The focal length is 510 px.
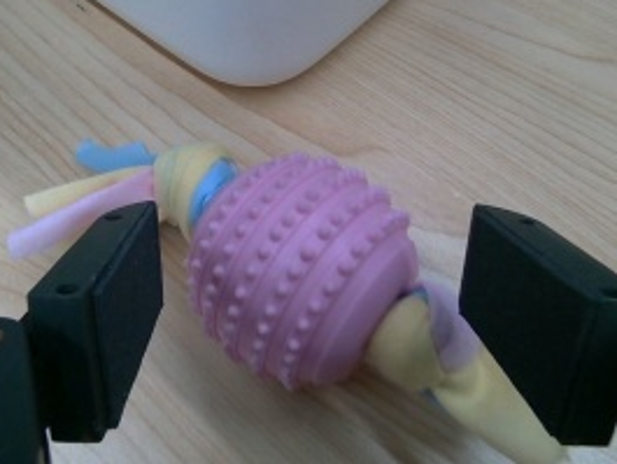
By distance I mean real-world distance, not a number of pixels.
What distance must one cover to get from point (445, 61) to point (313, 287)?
14.0 centimetres

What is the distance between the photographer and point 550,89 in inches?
7.99

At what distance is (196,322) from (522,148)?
132 mm

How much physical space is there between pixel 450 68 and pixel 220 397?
5.94 inches

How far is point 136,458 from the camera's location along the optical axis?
5.33 inches

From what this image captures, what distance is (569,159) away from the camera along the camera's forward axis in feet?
0.621

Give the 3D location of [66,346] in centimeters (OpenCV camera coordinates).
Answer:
(-3.3, 1.6, 6.7)

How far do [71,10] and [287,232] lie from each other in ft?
0.538

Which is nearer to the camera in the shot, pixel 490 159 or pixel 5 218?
pixel 5 218

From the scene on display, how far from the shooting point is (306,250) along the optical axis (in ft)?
0.339

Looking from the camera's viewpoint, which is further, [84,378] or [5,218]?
[5,218]

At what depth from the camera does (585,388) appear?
73 mm

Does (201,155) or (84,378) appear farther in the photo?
(201,155)

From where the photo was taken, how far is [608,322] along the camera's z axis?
0.070 meters

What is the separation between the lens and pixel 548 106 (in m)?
0.200

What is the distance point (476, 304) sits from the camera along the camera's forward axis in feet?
0.313

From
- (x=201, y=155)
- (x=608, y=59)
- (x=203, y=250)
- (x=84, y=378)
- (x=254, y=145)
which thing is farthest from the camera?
(x=608, y=59)

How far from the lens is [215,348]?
150 mm

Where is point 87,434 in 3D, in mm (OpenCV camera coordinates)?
(-32, 29, 71)

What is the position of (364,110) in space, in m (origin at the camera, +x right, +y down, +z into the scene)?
(0.021, -0.046, 0.192)

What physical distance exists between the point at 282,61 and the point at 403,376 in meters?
0.113

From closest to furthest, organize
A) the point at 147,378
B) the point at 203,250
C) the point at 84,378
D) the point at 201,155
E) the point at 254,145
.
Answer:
1. the point at 84,378
2. the point at 203,250
3. the point at 201,155
4. the point at 147,378
5. the point at 254,145

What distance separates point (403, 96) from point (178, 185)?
111mm
